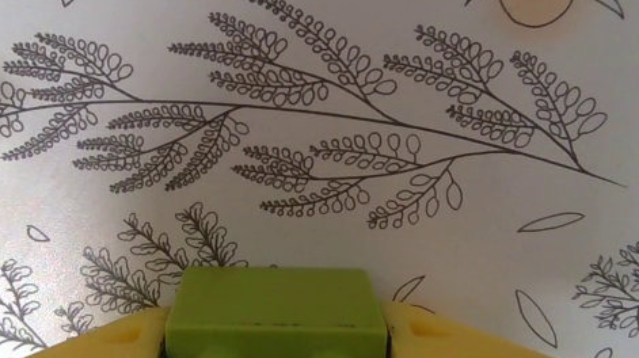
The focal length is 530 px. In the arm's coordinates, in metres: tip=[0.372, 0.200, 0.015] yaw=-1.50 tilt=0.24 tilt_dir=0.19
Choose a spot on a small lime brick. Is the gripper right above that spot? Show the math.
Small lime brick: pixel (276, 342)
Where the gripper would land: (272, 332)
Gap right in the image ≈ 0.002 m
Gap up in the image ≈ 0.009 m
Image right, in the arm's axes = (cos(yaw), sin(yaw)) = (cos(-1.50), sin(-1.50)) = (0.071, -0.997)
Image up, in the arm's axes = (-sin(yaw), cos(yaw)) = (0.997, 0.071)
Move = gap right × image right + gap up × image up = 0.002 × (0.071, -0.997) + 0.009 × (0.997, 0.071) = (0.009, -0.001) m
Target = tip + move = (0.372, 0.200) + (0.009, -0.001) = (0.381, 0.199) m
Length of the move = √(0.009² + (-0.001)²) = 0.009 m
Lined up (within 0.02 m)? 0.009 < 0.02, so yes
